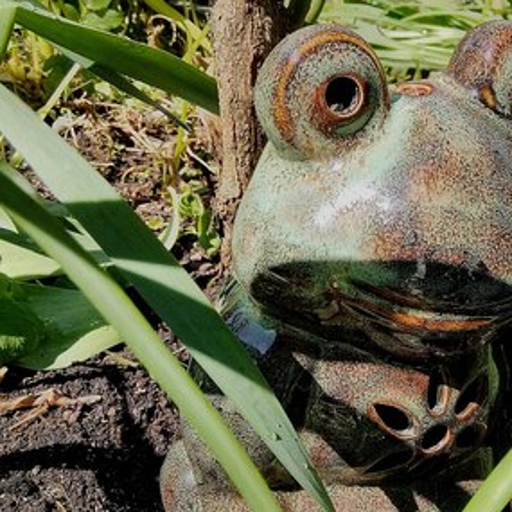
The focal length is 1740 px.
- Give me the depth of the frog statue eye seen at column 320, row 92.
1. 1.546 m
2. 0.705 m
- 2
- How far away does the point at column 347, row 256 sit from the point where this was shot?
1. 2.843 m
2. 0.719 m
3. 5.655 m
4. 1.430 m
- 2
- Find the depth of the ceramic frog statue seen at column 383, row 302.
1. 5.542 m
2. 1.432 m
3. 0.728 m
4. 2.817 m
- 3
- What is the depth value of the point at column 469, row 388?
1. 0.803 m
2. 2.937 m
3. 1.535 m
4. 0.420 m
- 1
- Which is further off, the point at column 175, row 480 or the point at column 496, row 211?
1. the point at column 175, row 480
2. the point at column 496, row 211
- 1
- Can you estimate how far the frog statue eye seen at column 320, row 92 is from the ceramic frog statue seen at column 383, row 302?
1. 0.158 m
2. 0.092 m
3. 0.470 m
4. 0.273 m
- 2
